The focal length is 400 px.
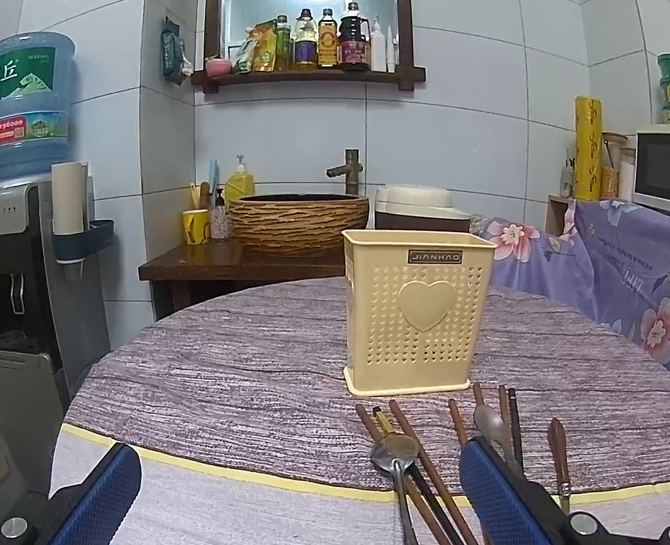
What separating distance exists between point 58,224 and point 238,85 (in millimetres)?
795

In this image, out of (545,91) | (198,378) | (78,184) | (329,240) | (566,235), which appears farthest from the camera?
(545,91)

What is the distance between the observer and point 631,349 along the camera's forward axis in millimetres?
476

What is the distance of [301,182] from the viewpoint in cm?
132.7

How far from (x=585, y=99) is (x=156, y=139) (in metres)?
1.334

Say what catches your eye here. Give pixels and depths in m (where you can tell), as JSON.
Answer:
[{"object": "cream perforated utensil holder", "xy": [416, 317], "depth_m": 0.361}, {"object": "water dispenser", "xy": [29, 283]}, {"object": "chopsticks", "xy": [454, 516], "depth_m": 0.224}, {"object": "basin", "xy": [299, 218], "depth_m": 0.924}, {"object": "metal spoon", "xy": [404, 504], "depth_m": 0.231}, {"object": "round table", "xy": [234, 542], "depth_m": 0.200}]

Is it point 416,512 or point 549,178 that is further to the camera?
point 549,178

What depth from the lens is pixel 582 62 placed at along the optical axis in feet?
3.854

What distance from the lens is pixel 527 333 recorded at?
537 mm

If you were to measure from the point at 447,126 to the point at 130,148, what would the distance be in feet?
3.282

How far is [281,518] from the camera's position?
22.3 cm

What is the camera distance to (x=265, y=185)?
1.330 metres

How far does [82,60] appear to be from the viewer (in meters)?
0.834

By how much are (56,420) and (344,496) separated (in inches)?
36.60

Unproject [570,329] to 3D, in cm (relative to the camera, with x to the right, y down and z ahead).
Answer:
(37.7, 7.7, 54.5)

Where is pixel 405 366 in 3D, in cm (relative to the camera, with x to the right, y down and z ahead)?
(7.0, 9.1, 37.8)

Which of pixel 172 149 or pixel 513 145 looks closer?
pixel 172 149

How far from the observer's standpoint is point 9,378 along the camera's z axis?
2.470ft
